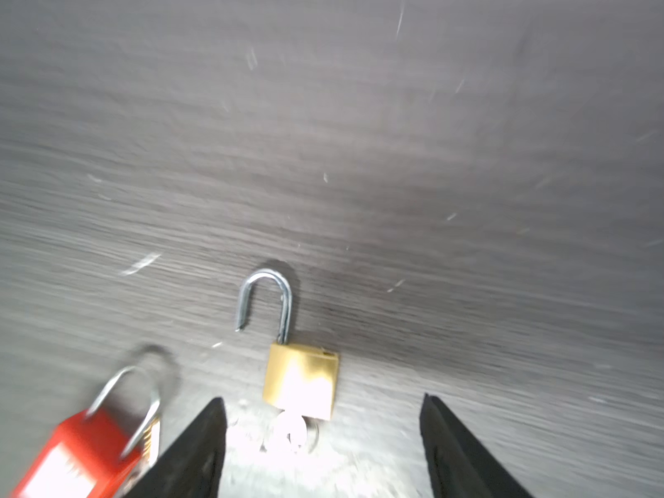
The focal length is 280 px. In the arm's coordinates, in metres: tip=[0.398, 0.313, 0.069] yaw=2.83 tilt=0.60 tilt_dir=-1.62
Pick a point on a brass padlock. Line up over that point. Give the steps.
Brass padlock: pixel (301, 379)
Going straight down, the gripper lands at: (337, 374)
Gap right in the picture: about -0.017 m
Gap up in the picture: about -0.002 m
Picture right, in the arm's axes = (cos(yaw), sin(yaw)) = (cos(2.83), sin(2.83)) = (-0.952, 0.307)
Picture up, in the arm's axes = (-sin(yaw), cos(yaw)) = (-0.307, -0.952)
Move = gap right * picture right + gap up * picture up = -0.017 * (-0.952, 0.307) + (-0.002) * (-0.307, -0.952) = (0.017, -0.003) m
Goal = tip + move = (0.398, 0.313) + (0.017, -0.003) = (0.415, 0.310) m
Distance to move = sqrt(0.017^2 + (-0.003)^2) = 0.017 m
Lined up to begin with (within 0.02 m)? 0.017 < 0.02, so yes
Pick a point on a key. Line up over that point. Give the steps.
Key: pixel (294, 430)
Going straight down, the gripper lands at: (337, 374)
Gap right in the picture: about -0.022 m
Gap up in the picture: about -0.028 m
Picture right, in the arm's axes = (cos(yaw), sin(yaw)) = (cos(2.83), sin(2.83)) = (-0.952, 0.307)
Picture up, in the arm's axes = (-sin(yaw), cos(yaw)) = (-0.307, -0.952)
Move = gap right * picture right + gap up * picture up = -0.022 * (-0.952, 0.307) + (-0.028) * (-0.307, -0.952) = (0.030, 0.020) m
Goal = tip + move = (0.398, 0.313) + (0.030, 0.020) = (0.428, 0.333) m
Distance to move = sqrt(0.030^2 + 0.020^2) = 0.036 m
Lined up to begin with (within 0.02 m)? 0.036 >= 0.02, so no
